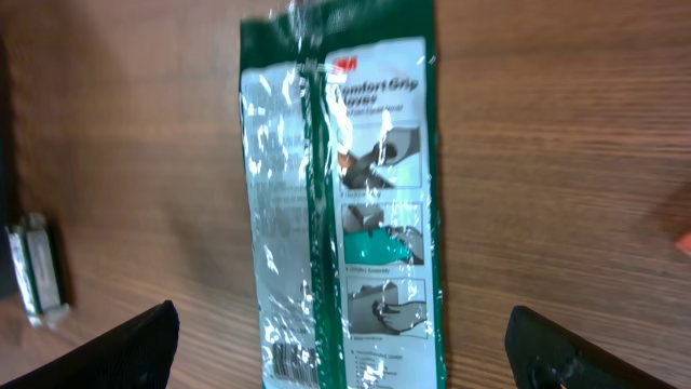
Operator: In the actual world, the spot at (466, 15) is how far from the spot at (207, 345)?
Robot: Just about 0.320m.
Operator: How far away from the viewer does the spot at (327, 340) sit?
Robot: It's roughly 0.244m from the lens.
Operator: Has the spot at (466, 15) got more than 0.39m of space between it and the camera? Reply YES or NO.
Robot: NO
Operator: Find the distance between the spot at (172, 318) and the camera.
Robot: I'd say 0.093m.
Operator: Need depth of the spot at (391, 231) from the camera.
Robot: Somewhere near 0.218m.
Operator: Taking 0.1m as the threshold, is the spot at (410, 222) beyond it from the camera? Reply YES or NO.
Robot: YES
